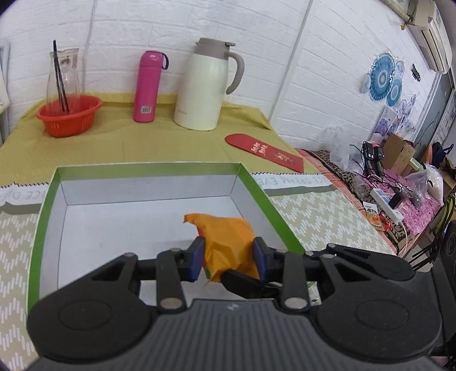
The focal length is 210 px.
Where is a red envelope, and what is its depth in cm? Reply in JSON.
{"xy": [265, 151], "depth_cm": 56.6}
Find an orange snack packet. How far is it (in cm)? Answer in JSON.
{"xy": [228, 243], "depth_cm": 14.5}
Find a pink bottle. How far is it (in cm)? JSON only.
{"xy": [148, 86], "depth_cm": 47.4}
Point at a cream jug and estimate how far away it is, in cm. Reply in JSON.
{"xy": [205, 86], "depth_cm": 50.4}
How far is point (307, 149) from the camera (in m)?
1.003
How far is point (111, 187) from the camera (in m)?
0.258
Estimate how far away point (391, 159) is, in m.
1.169
